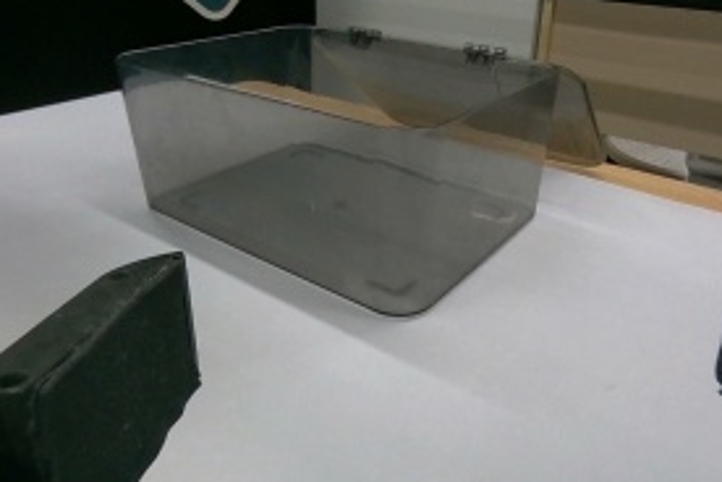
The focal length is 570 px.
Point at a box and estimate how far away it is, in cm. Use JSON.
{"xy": [341, 150], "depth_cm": 25.4}
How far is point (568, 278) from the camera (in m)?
0.321
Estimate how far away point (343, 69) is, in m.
0.448
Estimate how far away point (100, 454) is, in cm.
6.6
